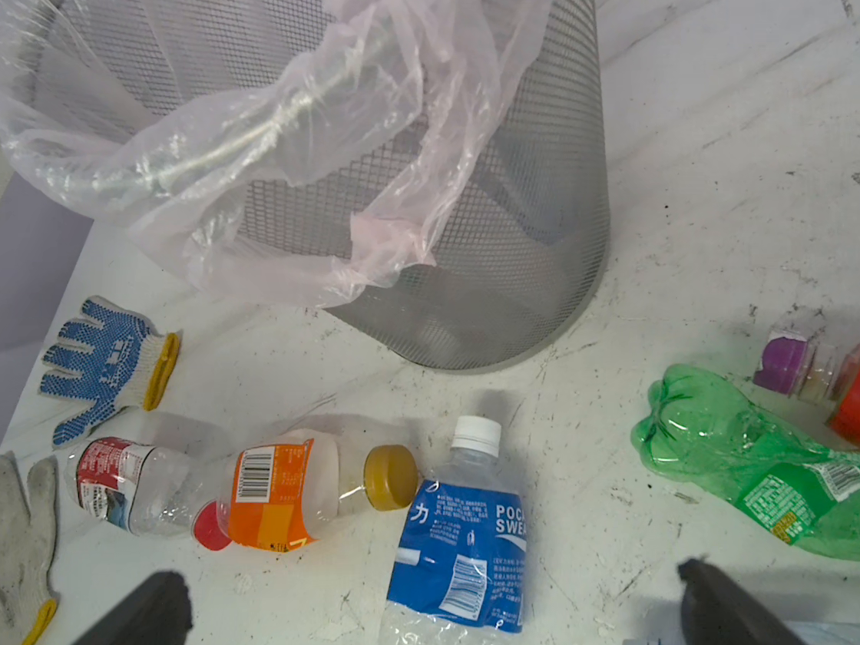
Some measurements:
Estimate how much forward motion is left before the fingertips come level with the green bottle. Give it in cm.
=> approx. 11.4 cm
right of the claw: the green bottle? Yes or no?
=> yes
